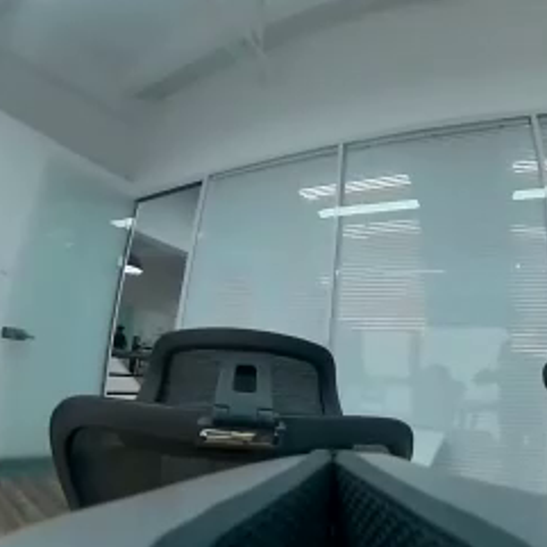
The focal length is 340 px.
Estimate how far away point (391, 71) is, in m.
1.949
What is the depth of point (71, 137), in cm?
222.8
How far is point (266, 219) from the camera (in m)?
2.108
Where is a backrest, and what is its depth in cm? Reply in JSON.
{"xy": [291, 373], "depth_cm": 51.9}
